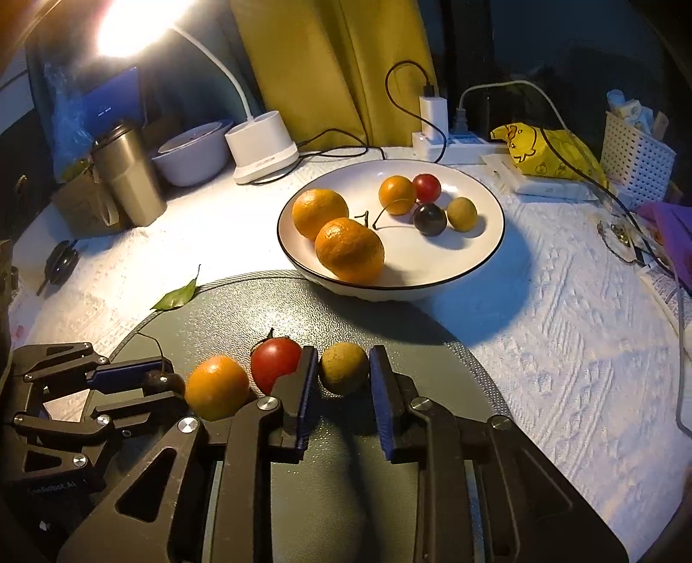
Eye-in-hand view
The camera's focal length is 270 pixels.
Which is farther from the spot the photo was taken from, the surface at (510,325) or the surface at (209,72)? The surface at (209,72) is the farther one.
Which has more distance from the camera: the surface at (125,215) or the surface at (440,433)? The surface at (125,215) is more distant.
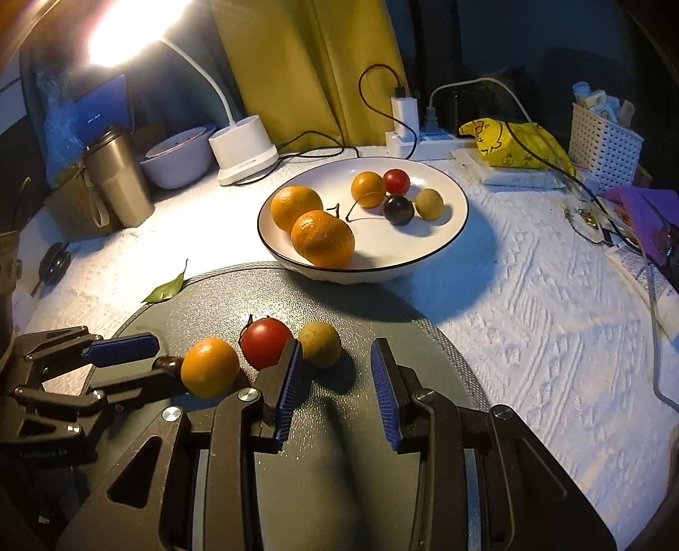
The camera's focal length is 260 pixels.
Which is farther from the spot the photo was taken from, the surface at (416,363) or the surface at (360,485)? The surface at (416,363) is the farther one.
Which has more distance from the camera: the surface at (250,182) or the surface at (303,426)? The surface at (250,182) is more distant.
